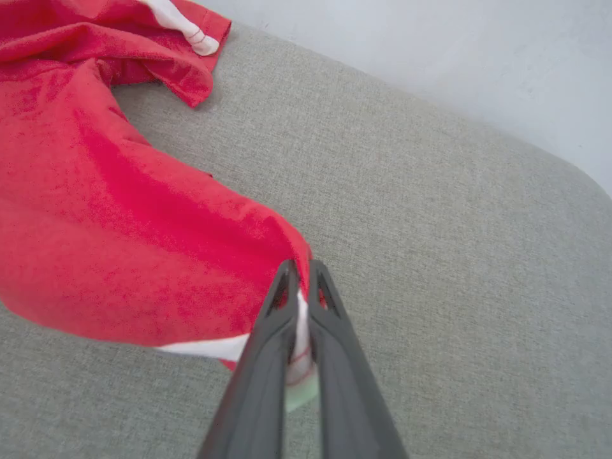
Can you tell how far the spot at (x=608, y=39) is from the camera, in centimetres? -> 28.3
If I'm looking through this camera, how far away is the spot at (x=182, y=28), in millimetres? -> 208
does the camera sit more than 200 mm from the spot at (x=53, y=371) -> no
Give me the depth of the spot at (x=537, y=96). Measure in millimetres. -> 356
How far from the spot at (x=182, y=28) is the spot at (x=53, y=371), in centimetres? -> 21.2
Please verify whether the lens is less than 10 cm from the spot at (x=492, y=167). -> no
